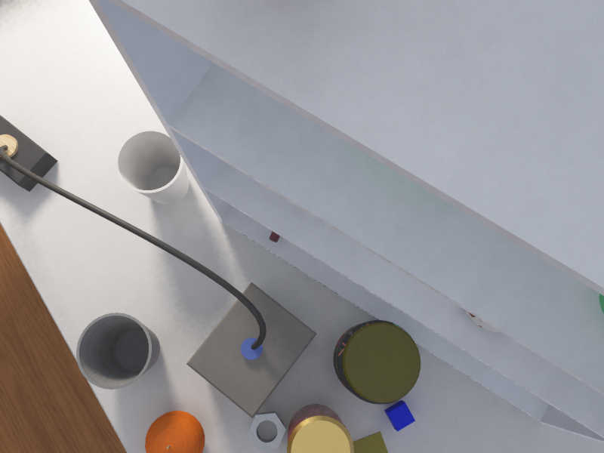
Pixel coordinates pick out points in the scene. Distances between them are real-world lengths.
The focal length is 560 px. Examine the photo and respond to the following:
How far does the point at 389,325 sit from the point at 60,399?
1.10 meters

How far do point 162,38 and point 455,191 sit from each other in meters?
0.20

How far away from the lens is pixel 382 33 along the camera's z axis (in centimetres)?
23.7

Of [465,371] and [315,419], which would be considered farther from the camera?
[465,371]

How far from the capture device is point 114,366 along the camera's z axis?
662 mm

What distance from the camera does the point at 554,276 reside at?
1.248 feet

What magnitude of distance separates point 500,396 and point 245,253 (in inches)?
14.03

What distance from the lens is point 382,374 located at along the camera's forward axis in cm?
58.7

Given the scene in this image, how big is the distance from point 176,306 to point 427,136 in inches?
20.93

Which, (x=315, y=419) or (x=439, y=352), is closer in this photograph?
(x=315, y=419)

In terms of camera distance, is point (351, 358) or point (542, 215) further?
point (351, 358)

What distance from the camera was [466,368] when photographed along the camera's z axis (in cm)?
68.2

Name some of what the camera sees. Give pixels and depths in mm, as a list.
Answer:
- cup (116, 350): 683 mm
- nut (261, 441): 649 mm
- cube (399, 415): 653 mm
- jar (377, 362): 590 mm

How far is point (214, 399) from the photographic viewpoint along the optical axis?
677 mm

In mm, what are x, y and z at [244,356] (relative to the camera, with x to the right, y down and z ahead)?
(-60, 135, 584)

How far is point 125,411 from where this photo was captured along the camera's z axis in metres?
0.67

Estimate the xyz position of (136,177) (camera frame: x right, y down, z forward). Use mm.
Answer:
(-201, -59, 683)

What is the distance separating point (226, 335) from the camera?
1.944 ft
